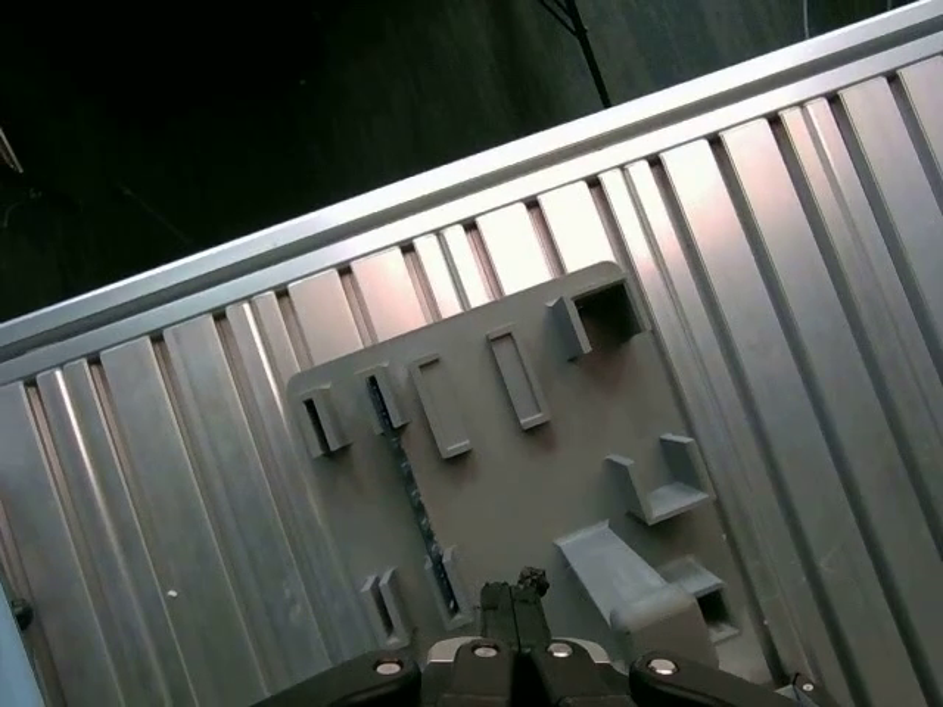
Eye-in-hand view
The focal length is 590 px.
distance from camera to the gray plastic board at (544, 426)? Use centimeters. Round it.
34 cm
